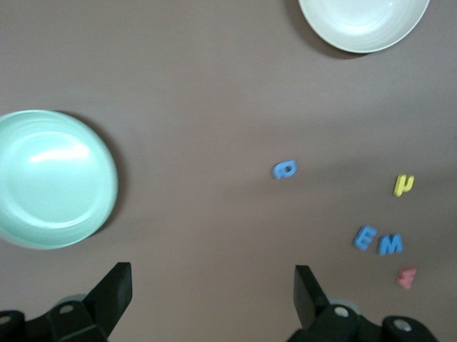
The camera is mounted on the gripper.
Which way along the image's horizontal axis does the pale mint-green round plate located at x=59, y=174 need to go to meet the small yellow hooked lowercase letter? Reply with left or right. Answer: right
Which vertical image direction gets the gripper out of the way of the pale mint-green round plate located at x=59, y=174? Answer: down
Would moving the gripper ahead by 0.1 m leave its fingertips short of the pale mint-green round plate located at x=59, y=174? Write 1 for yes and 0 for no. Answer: 1
